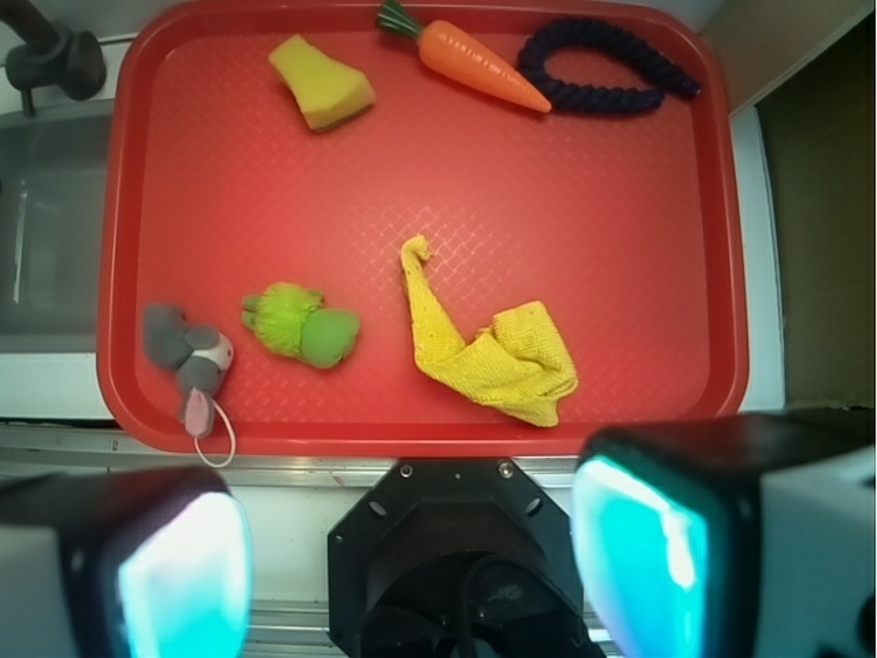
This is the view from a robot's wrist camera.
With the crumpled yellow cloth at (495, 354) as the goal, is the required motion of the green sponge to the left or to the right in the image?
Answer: right
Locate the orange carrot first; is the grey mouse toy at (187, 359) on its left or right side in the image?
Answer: left
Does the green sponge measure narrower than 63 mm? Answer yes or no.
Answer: Yes.
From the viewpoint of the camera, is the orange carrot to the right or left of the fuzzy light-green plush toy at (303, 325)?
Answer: right
